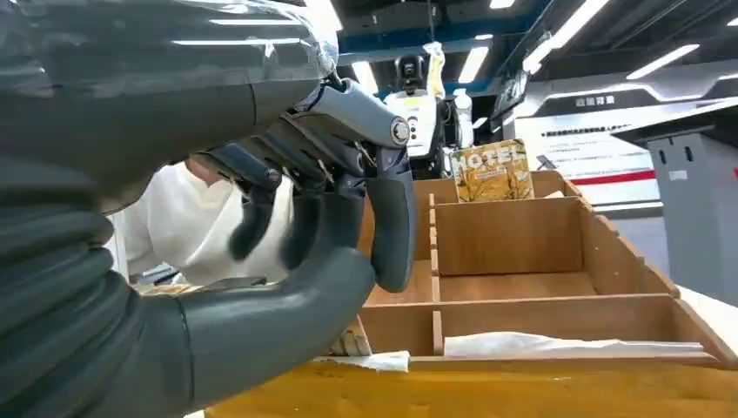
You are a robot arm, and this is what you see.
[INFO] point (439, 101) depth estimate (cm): 207
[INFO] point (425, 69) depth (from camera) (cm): 216
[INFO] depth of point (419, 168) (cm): 215
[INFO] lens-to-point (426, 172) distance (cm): 216
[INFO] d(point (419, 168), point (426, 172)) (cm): 4
